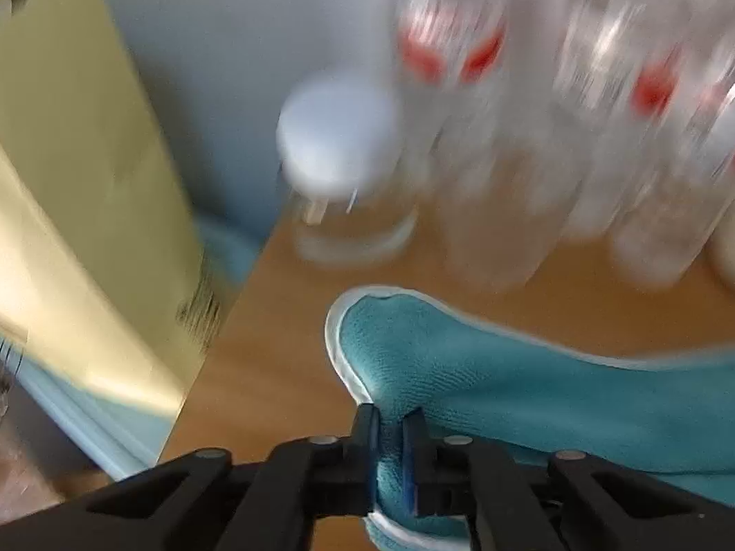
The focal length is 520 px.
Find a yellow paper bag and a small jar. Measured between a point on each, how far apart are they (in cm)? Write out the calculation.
Yellow paper bag: pixel (12, 161), depth ≈ 17.2 cm
Small jar: pixel (340, 130), depth ≈ 22.7 cm
Difference across the image ≈ 13.9 cm
Depth difference = 22.7 − 17.2 = 5.5 cm
Total distance = √(difference across the image² + depth difference²) = √(13.9² + 5.5²) = 14.9 cm
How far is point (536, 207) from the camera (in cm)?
23.6
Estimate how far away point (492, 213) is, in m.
0.245
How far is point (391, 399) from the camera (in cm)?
14.7
